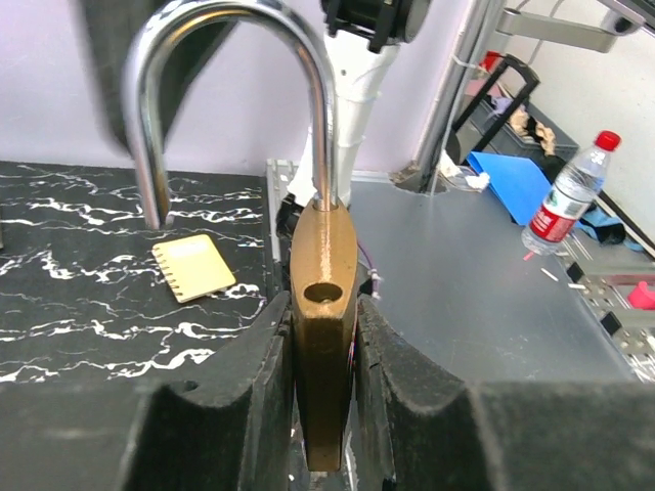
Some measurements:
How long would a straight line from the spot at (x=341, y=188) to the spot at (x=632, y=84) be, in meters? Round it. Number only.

2.59

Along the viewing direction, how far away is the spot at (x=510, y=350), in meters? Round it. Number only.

0.61

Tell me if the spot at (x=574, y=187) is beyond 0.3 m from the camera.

yes

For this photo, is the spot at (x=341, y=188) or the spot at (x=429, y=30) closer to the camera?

spot at (x=341, y=188)

